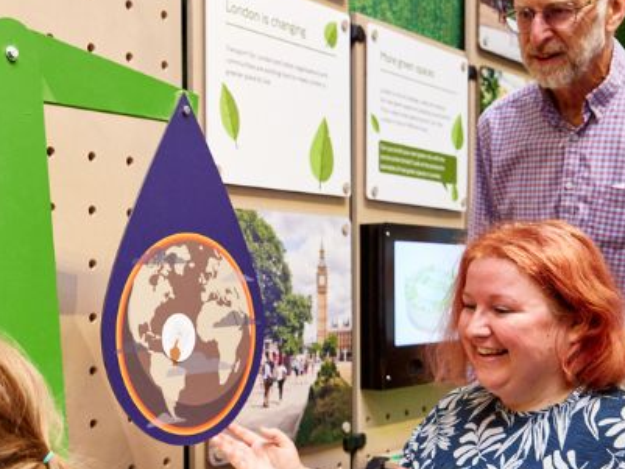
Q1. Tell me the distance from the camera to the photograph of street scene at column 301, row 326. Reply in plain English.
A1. 2.05 m from the camera.

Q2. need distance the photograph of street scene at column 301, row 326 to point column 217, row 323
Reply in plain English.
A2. Approximately 0.44 m.

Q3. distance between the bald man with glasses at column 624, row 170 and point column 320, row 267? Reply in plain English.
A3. 0.49 m or so.

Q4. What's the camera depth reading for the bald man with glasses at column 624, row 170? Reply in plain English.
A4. It's 1.90 m away.

